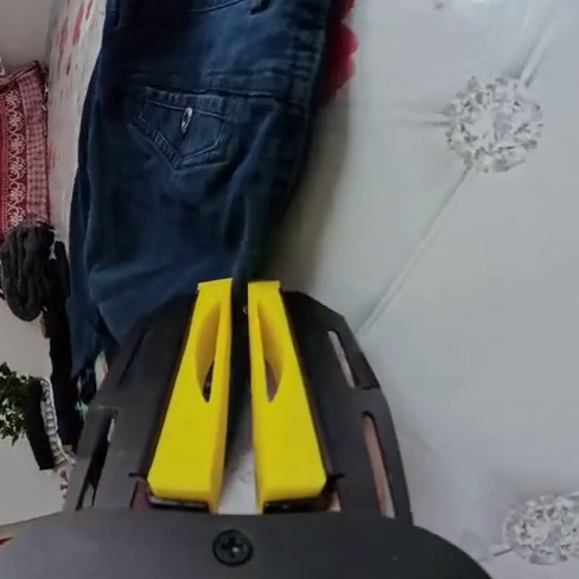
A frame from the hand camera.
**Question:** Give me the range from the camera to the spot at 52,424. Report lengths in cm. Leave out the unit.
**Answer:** 125.0

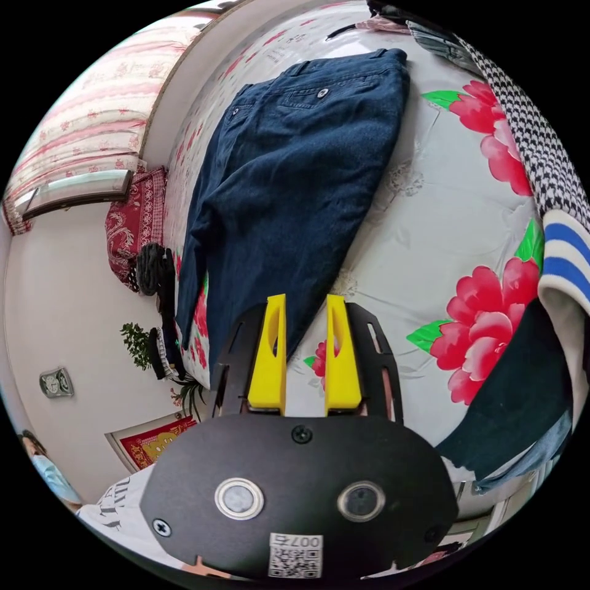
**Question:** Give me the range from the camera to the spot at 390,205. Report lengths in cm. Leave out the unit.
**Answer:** 15.8

